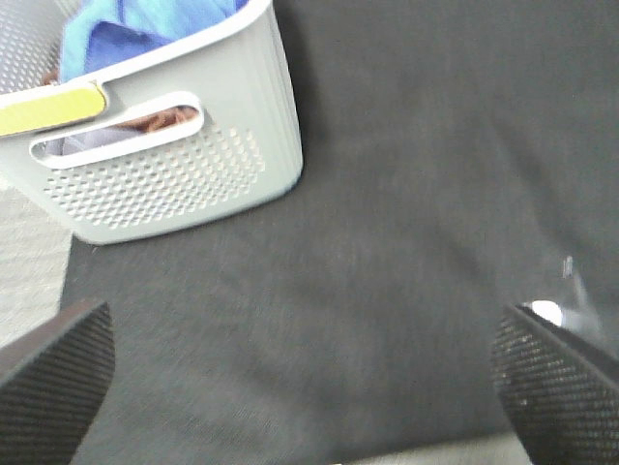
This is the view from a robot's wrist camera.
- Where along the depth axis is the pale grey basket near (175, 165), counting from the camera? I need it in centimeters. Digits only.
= 37.8
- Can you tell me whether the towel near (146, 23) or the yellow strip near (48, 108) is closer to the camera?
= yellow strip
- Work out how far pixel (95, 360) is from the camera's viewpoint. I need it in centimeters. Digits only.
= 11.0
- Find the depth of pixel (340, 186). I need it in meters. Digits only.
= 0.458
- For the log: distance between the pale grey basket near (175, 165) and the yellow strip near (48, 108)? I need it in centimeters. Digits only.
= 10.1
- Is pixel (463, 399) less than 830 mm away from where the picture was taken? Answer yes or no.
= yes
